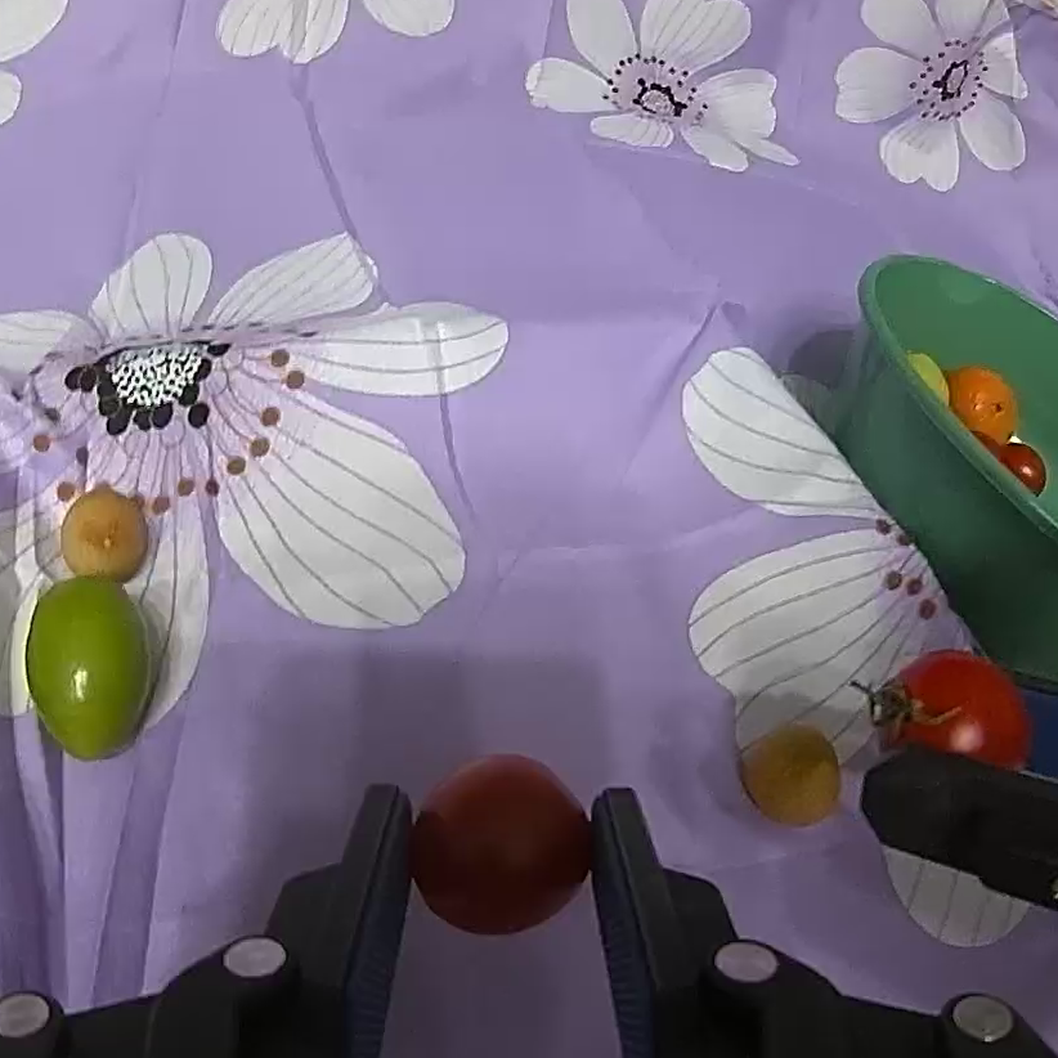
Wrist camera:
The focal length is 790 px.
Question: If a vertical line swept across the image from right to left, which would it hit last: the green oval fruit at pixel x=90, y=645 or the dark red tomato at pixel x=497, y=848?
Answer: the green oval fruit

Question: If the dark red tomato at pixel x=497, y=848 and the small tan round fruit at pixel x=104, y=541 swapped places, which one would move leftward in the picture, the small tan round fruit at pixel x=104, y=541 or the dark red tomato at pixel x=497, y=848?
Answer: the dark red tomato

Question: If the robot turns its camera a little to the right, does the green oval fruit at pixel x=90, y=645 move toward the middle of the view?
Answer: no

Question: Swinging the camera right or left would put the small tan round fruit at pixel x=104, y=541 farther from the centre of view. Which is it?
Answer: right

